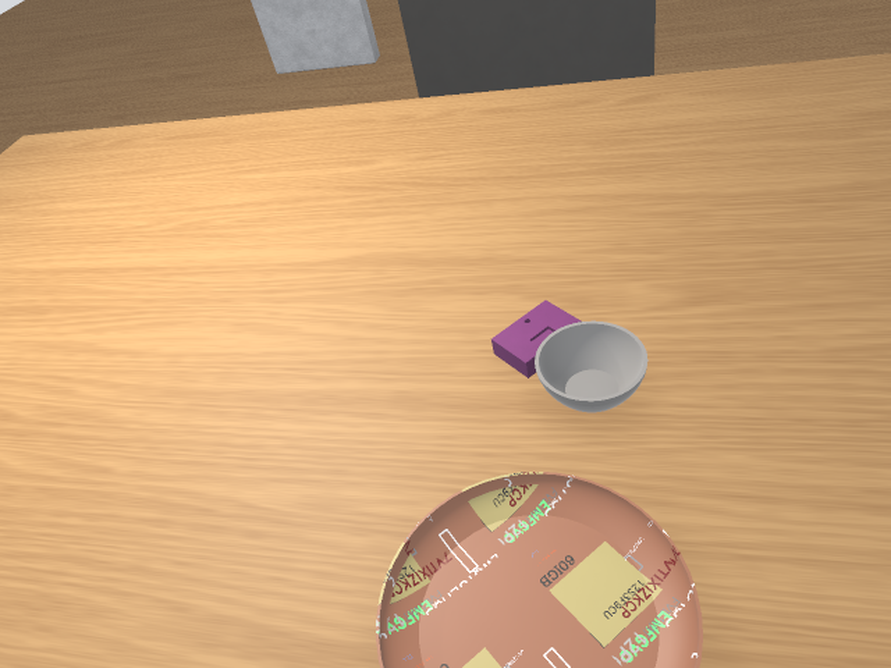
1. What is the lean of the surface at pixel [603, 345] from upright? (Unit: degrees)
29
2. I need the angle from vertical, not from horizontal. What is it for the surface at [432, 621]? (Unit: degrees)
90
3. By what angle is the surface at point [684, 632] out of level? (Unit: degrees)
37
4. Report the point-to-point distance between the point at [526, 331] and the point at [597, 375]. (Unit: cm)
8.3
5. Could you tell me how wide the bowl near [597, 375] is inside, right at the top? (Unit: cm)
9.1
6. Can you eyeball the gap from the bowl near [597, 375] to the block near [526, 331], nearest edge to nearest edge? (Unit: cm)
1.5
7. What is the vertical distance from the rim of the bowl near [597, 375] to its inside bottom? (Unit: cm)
4.0
